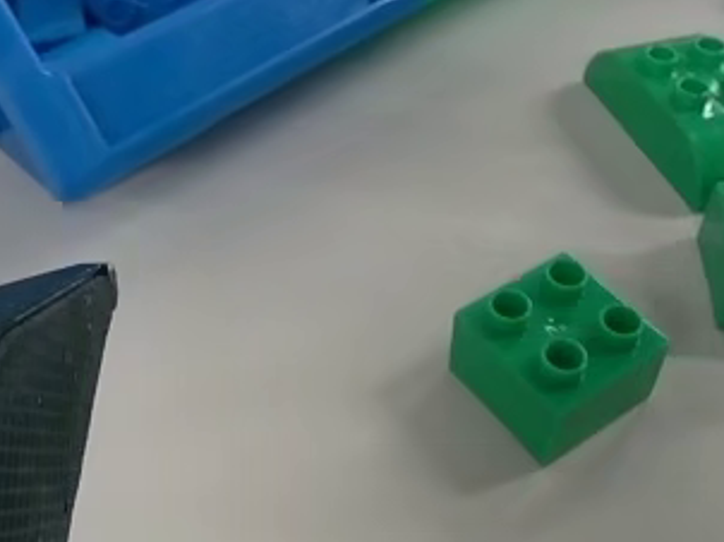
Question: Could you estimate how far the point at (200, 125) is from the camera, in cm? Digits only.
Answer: 23.4

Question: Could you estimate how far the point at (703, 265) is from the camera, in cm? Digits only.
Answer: 23.4

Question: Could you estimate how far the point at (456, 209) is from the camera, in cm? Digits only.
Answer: 25.0

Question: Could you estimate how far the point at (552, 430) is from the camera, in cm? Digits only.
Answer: 18.7

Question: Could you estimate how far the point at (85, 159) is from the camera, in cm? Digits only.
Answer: 21.8

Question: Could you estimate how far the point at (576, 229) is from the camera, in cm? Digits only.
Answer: 24.6

